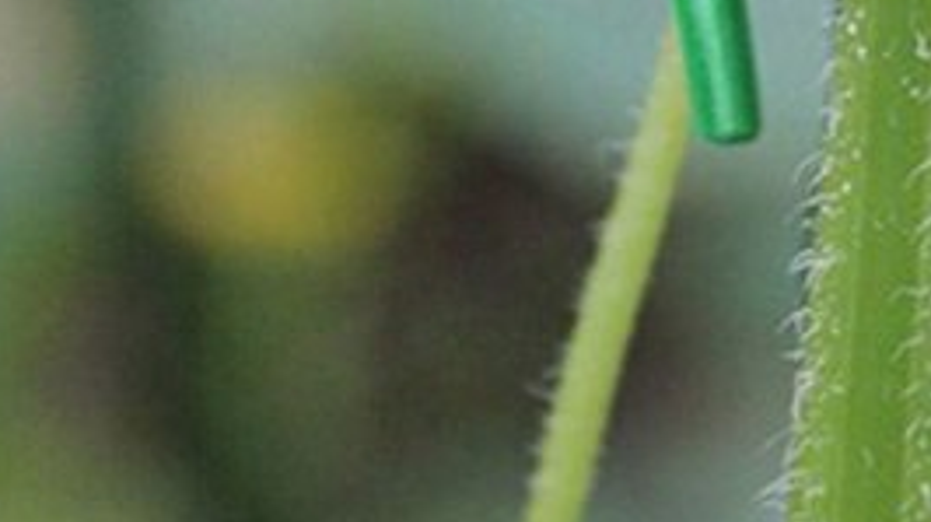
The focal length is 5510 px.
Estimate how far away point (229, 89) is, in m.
0.64
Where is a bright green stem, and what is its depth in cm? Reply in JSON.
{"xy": [631, 194], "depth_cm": 27.7}
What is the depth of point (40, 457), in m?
0.63
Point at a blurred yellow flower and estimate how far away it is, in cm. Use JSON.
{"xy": [278, 166], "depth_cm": 64.5}
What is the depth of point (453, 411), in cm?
66.1
